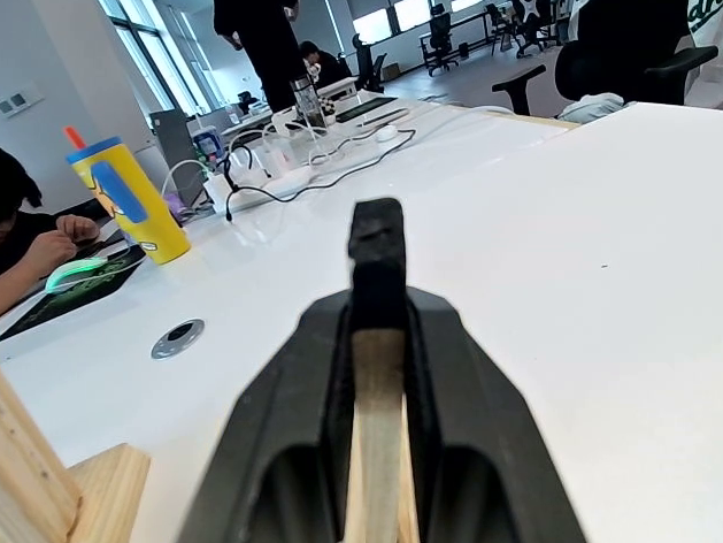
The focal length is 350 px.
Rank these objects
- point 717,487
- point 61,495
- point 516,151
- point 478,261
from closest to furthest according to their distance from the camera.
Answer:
point 717,487 < point 61,495 < point 478,261 < point 516,151

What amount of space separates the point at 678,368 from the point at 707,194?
18.9cm

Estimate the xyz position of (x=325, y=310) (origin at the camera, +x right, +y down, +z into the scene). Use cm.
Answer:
(-0.9, 0.9, 8.5)

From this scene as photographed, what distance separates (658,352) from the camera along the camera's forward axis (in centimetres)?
18.3

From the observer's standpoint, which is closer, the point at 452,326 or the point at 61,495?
the point at 452,326

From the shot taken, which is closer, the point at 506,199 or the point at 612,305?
the point at 612,305

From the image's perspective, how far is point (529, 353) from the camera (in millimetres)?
211

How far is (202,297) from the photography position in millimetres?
459

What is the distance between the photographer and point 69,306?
628 millimetres

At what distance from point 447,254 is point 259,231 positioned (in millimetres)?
374

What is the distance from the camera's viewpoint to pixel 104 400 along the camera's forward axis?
0.337m

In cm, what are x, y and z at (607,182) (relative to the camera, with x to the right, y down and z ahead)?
(23.9, -8.6, 34.1)

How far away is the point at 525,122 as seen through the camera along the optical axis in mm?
590

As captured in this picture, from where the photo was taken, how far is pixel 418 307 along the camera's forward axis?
0.081 metres

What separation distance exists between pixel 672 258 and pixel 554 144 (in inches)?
11.07

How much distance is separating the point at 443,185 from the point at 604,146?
18.7cm

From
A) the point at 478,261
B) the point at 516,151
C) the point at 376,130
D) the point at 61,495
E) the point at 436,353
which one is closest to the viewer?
the point at 436,353

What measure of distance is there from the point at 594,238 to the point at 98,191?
26.80 inches

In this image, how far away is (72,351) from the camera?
46.6cm

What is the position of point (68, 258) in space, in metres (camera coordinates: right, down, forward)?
(-0.716, -0.031, 0.865)

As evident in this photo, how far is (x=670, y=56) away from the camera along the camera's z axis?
3.406 feet

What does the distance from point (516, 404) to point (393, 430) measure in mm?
44
